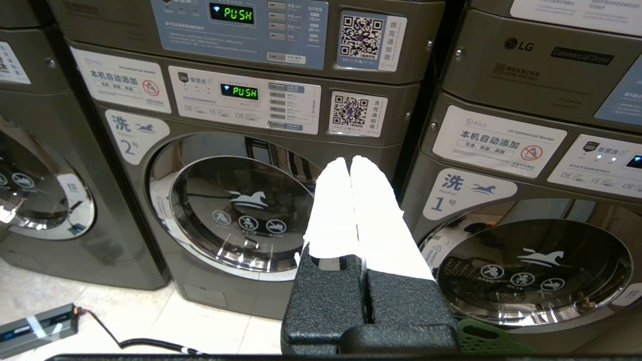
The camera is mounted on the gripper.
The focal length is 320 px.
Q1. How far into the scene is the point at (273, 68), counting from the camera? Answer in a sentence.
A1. The point at (273, 68) sits about 21.8 in away.

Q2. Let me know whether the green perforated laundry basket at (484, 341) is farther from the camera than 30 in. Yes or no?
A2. Yes

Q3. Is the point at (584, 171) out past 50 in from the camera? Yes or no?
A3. No

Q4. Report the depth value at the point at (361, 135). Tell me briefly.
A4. About 24.8 in from the camera.

